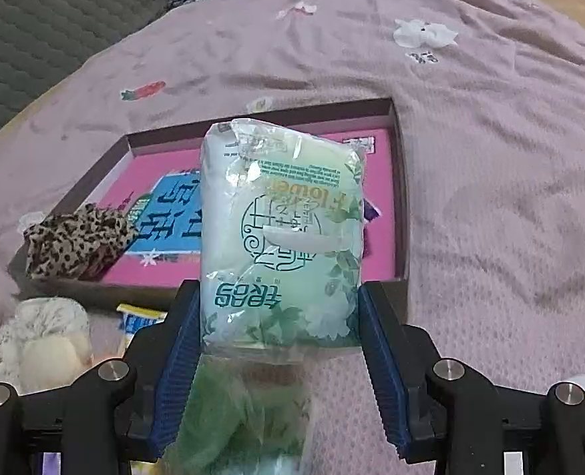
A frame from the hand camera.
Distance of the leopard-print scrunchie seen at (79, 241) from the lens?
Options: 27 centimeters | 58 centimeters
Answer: 27 centimeters
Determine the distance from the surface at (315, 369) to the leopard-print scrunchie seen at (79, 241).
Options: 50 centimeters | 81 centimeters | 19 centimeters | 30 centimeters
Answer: 19 centimeters
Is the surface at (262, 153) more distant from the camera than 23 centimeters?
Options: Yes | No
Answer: No
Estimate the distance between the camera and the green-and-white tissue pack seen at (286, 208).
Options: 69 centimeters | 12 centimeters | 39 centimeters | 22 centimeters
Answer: 12 centimeters
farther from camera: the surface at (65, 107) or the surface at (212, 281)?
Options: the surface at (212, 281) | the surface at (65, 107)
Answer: the surface at (65, 107)
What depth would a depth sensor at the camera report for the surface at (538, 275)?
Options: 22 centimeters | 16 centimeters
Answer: 22 centimeters
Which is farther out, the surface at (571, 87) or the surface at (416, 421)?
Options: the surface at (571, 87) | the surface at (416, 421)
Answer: the surface at (571, 87)
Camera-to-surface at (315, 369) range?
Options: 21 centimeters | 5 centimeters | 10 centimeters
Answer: 21 centimeters
